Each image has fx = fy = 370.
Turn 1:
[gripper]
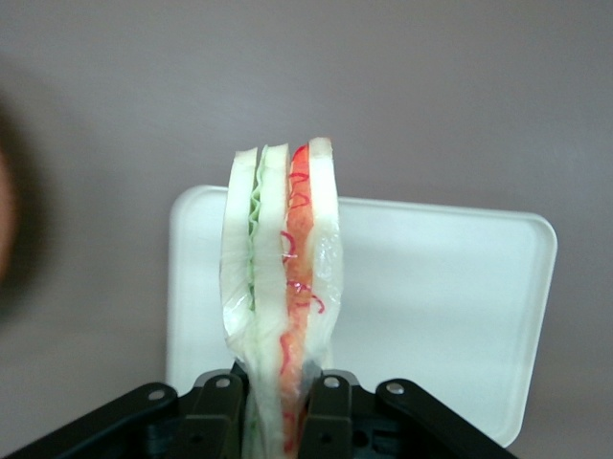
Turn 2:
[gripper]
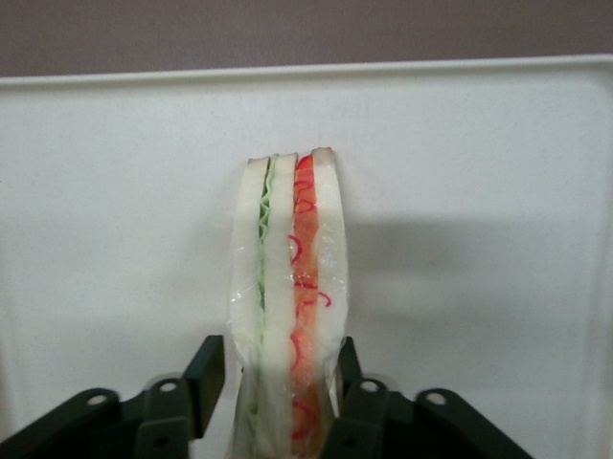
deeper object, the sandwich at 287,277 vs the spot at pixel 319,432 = sandwich at 287,277
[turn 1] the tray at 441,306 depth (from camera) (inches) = 15.0
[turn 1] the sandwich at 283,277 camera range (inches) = 5.5
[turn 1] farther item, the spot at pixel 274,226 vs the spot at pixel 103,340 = spot at pixel 103,340
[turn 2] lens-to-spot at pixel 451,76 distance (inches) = 7.5
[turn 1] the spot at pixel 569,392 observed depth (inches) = 16.2
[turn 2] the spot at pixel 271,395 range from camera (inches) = 5.3
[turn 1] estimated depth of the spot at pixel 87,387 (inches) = 14.5
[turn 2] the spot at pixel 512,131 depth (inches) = 7.7
